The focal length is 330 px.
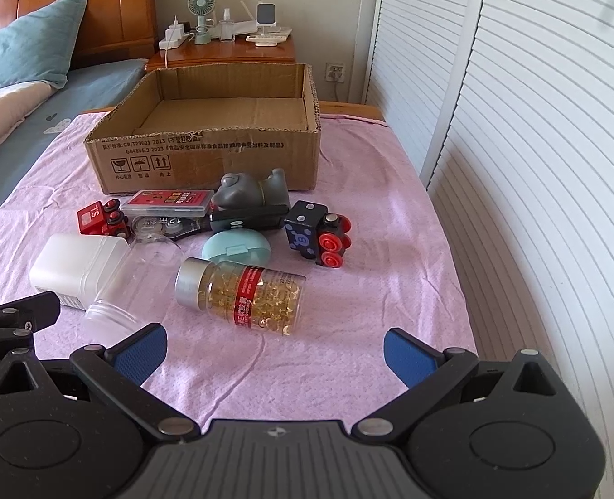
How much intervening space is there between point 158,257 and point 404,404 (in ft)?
0.909

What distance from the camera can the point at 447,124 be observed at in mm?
632

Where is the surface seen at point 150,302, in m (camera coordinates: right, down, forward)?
(-0.130, 0.045, 0.257)

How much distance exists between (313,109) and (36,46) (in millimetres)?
1050

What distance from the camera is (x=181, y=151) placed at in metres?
0.309

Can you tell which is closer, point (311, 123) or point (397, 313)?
point (397, 313)

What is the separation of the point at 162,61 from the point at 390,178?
0.870m

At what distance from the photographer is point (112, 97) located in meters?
0.741

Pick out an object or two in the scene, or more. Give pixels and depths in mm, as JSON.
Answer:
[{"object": "teal case", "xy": [236, 248], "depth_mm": 276}, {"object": "pink-covered table", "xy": [379, 220], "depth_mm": 345}, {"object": "capsule bottle", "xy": [243, 291], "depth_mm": 224}, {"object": "blue toy train", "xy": [317, 234], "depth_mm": 271}, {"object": "empty cardboard box", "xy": [206, 152], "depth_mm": 314}, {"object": "red toy train", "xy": [102, 220], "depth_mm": 279}]

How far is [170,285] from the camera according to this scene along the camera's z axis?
272 millimetres

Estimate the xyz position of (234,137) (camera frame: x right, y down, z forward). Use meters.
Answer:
(-0.068, -0.108, 0.304)

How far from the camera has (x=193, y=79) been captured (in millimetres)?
471

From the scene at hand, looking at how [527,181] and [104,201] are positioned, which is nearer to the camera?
[104,201]

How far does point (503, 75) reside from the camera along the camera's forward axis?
0.426 metres

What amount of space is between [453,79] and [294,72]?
1.112 ft

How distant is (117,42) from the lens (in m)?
0.907

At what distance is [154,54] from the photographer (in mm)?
967

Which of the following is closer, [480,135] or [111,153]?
[111,153]
